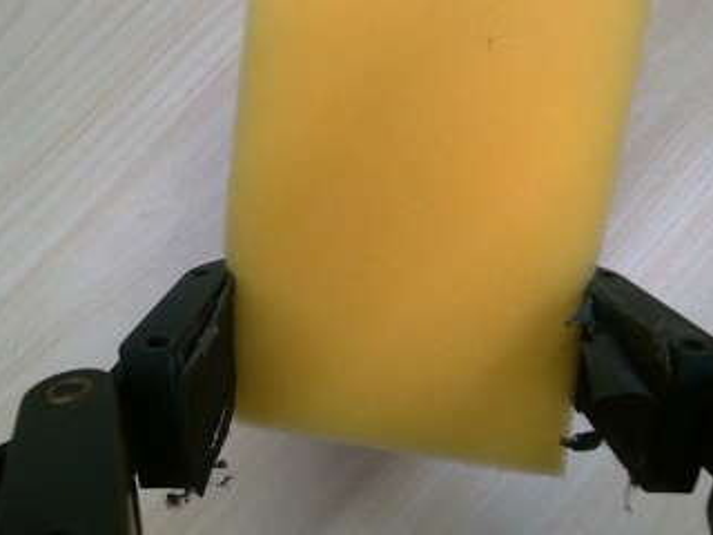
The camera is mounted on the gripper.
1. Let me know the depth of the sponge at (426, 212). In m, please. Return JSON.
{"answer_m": 0.084}
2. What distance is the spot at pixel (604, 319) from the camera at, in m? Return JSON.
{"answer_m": 0.082}
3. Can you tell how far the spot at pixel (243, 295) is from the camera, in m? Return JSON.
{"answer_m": 0.091}
